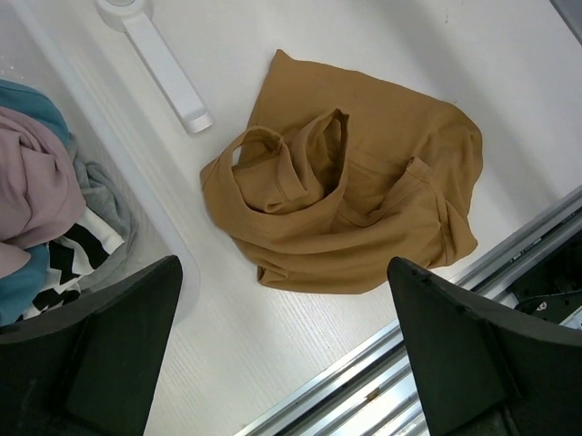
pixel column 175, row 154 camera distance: 40.6 cm
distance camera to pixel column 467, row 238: 41.3 cm
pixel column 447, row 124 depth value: 45.9 cm
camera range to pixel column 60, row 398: 7.2 cm
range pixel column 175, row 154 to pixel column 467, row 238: 35.4 cm
